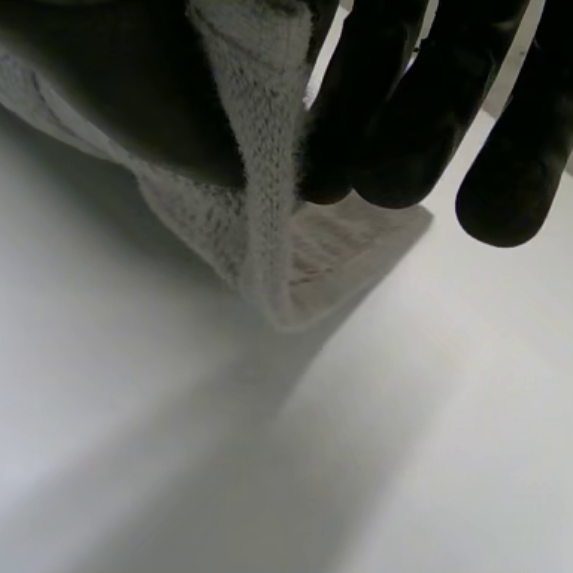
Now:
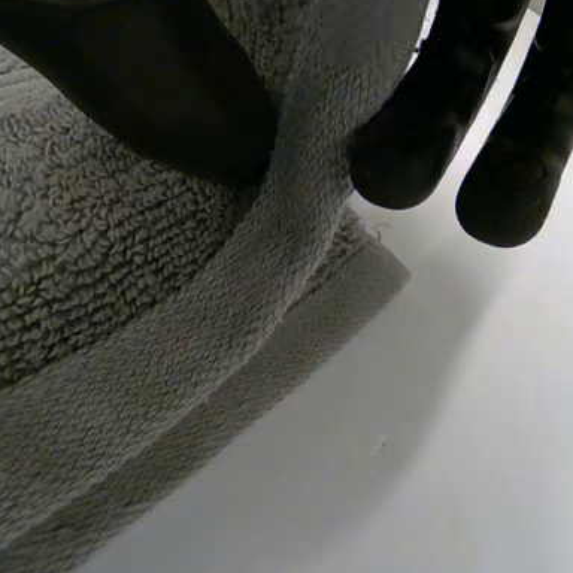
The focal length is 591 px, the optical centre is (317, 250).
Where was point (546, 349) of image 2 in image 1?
[493, 334]
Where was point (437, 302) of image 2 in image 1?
[441, 310]
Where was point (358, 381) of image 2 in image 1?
[410, 339]
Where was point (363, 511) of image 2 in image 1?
[417, 384]
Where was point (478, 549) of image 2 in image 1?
[461, 403]
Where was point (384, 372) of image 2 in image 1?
[420, 337]
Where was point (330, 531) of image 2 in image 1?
[406, 389]
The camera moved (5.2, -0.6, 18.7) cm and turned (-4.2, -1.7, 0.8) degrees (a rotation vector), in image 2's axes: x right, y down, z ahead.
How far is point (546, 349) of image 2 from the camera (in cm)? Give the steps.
Same point in image 1: (493, 334)
Lens distortion: small
Without the rotation = (493, 334) rotated by (4.2, 1.7, -0.8) degrees = (512, 288)
Disparity in y = 288 - 349 = -61 px
Pixels from centre = 288 - 250 = 38 px
Depth = (focal length * move down - pixels from centre * move ahead) / disparity = (591 * (-0.6) - 38 * 18.7) / (-61) = (-354.6 - 710.6) / (-61) = -1065.2 / (-61) = 17.5 cm
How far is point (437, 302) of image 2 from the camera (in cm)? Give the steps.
Same point in image 1: (441, 310)
Lens distortion: small
Without the rotation = (441, 310) rotated by (4.2, 1.7, -0.8) degrees = (459, 265)
Disparity in y = 265 - 302 = -37 px
Pixels from centre = 265 - 250 = 15 px
Depth = (focal length * move down - pixels from centre * move ahead) / disparity = (591 * (-0.6) - 15 * 18.7) / (-37) = (-354.6 - 280.5) / (-37) = -635.1 / (-37) = 17.2 cm
